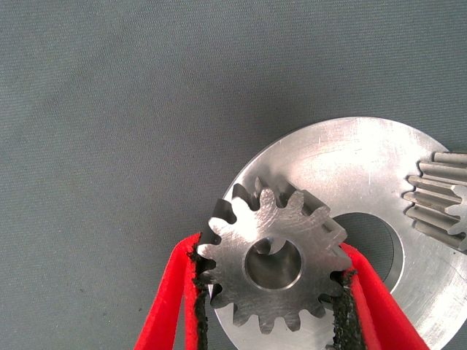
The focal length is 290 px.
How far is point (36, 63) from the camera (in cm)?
11.4
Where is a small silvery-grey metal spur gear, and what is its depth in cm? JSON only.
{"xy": [278, 253], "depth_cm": 9.4}
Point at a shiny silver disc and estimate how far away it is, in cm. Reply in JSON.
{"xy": [355, 162], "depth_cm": 12.2}
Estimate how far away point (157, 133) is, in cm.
12.2
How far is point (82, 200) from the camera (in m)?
0.123
